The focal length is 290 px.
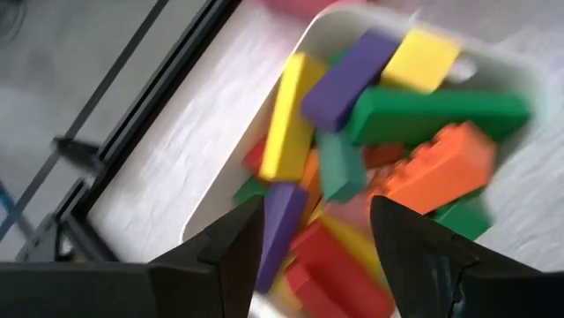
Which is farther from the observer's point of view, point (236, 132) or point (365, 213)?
point (236, 132)

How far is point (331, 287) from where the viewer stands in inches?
6.81

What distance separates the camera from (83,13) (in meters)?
1.68

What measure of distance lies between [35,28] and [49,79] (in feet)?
1.40

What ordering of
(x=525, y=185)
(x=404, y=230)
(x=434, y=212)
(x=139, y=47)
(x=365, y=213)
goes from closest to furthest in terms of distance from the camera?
(x=404, y=230) < (x=434, y=212) < (x=365, y=213) < (x=525, y=185) < (x=139, y=47)

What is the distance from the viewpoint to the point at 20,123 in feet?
5.47

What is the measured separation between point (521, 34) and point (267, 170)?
8.85 inches

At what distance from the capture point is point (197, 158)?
0.930ft

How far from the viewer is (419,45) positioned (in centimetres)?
16.1

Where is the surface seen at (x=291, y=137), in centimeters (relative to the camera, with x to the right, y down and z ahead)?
(0.4, -1.5, 17.8)

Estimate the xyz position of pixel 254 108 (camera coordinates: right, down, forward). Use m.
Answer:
(-0.029, -0.052, 0.276)

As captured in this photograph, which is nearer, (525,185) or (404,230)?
(404,230)

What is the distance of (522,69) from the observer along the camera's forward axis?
146 mm

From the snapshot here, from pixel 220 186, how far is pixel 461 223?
138mm

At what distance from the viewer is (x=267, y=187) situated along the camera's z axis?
0.20m

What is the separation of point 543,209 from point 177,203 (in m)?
0.30

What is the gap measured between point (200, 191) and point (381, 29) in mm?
205

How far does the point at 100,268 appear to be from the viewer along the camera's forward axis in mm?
37

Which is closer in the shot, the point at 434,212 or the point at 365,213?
the point at 434,212

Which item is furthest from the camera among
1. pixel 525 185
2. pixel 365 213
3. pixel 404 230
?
pixel 525 185

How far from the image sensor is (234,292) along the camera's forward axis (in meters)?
0.07

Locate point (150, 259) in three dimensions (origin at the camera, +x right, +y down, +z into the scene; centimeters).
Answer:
(-13.2, 9.5, 27.8)

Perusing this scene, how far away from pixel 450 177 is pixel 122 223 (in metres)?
0.30
